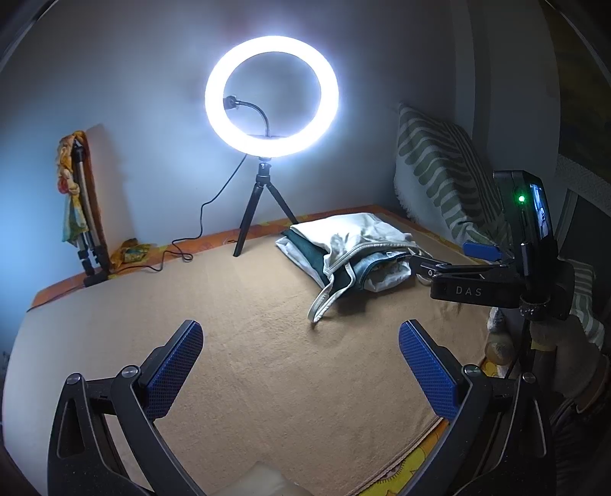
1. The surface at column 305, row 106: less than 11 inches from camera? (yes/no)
no
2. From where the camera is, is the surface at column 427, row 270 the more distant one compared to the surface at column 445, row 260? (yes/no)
no
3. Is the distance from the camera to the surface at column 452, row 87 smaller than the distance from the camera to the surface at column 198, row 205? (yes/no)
no
